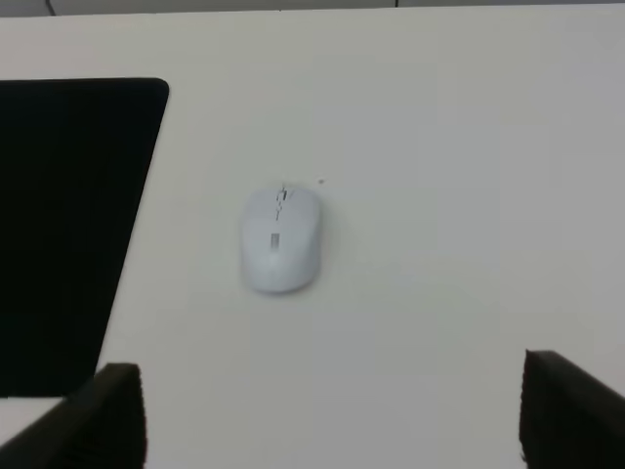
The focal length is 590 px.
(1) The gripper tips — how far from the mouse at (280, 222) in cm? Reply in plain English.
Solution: The gap is 31.4 cm.
